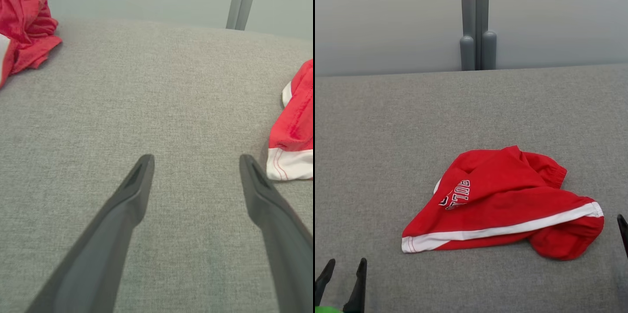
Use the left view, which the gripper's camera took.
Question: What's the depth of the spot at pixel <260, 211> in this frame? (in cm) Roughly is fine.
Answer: about 8 centimeters

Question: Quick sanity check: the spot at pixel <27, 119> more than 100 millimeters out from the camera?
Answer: yes

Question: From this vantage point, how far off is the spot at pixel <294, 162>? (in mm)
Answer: about 167 millimeters

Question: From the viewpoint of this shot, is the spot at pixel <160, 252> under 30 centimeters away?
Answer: yes

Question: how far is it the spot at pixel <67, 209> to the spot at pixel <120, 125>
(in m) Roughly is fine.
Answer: about 0.08 meters

